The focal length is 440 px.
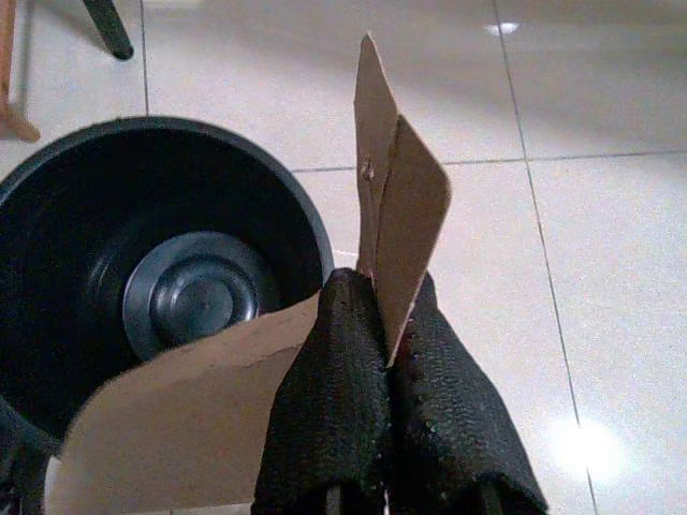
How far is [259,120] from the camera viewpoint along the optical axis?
567mm

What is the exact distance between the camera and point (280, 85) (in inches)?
22.79

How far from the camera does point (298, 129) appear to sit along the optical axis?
574 mm

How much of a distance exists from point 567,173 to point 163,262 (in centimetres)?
56.3

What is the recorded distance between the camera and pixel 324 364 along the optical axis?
0.06 metres

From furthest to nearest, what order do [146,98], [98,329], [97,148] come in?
[146,98]
[98,329]
[97,148]

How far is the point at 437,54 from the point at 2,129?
22.19 inches

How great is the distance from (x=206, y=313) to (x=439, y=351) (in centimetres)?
49.6

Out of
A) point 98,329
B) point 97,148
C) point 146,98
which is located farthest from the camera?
point 146,98

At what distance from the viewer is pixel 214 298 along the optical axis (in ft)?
1.72

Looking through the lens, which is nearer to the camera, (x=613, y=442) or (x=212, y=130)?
(x=212, y=130)

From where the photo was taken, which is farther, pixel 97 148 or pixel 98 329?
pixel 98 329

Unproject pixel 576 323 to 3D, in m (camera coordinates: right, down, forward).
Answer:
(0.318, 0.096, 0.595)

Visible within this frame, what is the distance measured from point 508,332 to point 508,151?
0.25m

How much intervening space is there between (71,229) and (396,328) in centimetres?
37.7

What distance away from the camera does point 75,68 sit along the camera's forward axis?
53.2cm

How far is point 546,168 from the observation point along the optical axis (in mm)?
624

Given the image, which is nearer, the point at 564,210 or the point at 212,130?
the point at 212,130

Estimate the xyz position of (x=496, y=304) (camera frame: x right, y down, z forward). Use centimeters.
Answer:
(20.3, 6.8, 58.1)

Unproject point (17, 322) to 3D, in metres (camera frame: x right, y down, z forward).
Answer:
(-0.240, 0.051, 0.318)

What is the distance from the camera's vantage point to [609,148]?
2.117 ft

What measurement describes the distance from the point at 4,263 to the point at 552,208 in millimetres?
621

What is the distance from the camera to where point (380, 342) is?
6.7 cm
